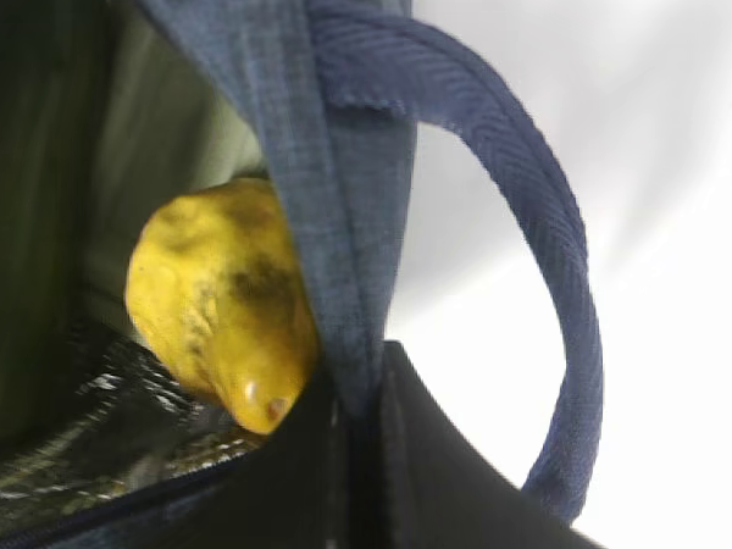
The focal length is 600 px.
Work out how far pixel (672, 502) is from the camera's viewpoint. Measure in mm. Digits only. 260
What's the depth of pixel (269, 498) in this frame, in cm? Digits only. 7.0
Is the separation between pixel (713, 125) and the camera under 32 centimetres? Yes
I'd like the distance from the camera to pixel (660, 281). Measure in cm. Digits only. 25.1
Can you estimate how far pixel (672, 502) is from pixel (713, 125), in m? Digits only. 0.158
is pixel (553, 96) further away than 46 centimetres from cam No
